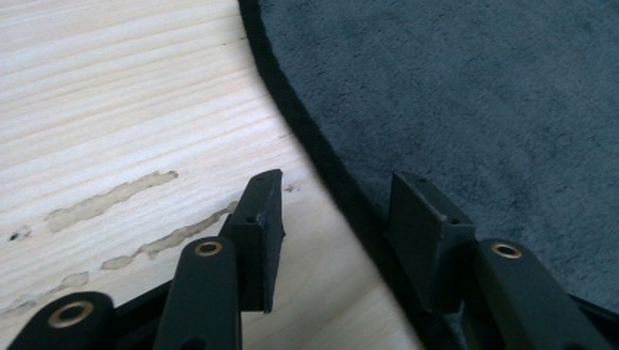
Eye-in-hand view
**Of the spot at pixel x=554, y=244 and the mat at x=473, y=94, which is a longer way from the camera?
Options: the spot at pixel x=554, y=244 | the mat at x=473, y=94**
the mat at x=473, y=94

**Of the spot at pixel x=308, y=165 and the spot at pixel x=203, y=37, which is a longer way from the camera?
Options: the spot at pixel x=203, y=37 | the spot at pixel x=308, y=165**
the spot at pixel x=203, y=37

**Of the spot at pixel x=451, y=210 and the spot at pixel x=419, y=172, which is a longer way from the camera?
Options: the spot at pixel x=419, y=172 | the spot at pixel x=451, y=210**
the spot at pixel x=419, y=172

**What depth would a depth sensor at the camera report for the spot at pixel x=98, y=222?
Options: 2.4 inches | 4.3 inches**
4.3 inches

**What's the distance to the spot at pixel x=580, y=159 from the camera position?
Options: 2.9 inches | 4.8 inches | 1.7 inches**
4.8 inches

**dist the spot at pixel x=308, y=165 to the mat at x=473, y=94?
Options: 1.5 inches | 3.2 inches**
3.2 inches

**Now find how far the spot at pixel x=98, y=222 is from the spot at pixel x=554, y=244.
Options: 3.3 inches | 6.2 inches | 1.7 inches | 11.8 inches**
6.2 inches

